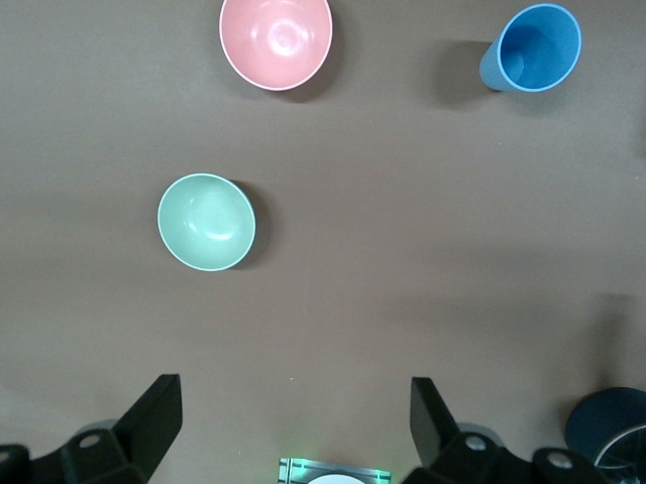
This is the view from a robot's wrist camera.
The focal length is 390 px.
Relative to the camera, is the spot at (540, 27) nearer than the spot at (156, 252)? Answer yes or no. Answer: yes
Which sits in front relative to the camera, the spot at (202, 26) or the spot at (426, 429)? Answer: spot at (426, 429)
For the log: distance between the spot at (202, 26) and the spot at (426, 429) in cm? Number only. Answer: 55.6
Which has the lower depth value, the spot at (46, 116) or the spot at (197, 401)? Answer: spot at (46, 116)
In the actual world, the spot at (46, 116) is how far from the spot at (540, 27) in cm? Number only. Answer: 65.5
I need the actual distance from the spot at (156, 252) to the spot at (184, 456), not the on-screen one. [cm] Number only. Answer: 38.5
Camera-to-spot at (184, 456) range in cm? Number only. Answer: 70.2
